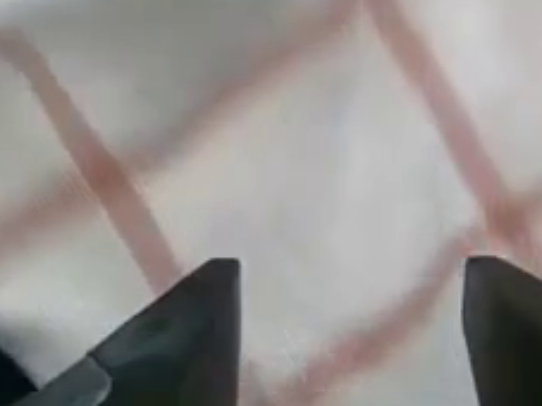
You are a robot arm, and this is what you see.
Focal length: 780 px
Find out if the spot at pixel column 512, row 354 is farther than 20 cm from the camera
no
Estimate the camera's range to the spot at pixel column 538, row 376. I need it in cm.
approximately 8.4 cm
Find the depth of the spot at pixel column 497, row 352. I need it in cm.
approximately 9.5 cm
Give the depth of the spot at pixel column 220, row 340 relative to the camera. I need it in cm.
approximately 8.7 cm
